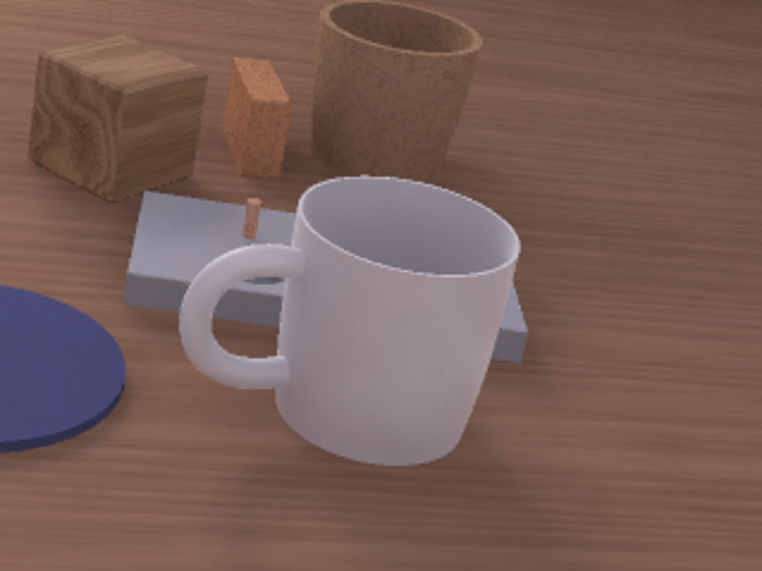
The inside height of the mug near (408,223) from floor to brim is 6.6 cm.
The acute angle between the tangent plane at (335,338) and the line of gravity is 2 deg.
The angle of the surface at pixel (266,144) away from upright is 0 deg.
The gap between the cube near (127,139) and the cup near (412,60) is 6.4 cm.
